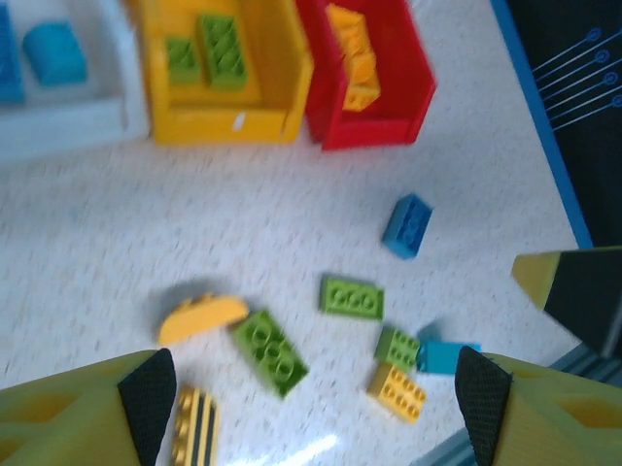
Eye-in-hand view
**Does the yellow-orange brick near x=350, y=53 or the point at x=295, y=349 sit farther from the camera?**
The yellow-orange brick near x=350, y=53 is further.

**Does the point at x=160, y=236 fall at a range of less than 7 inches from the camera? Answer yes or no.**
no

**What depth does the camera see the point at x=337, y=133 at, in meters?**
It's roughly 0.343 meters from the lens.

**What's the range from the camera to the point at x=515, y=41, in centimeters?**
Roughly 65.2 centimeters.

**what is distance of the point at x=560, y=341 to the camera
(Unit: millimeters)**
Its depth is about 502 millimeters.

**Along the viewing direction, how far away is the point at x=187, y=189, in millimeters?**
Looks like 308 millimeters.

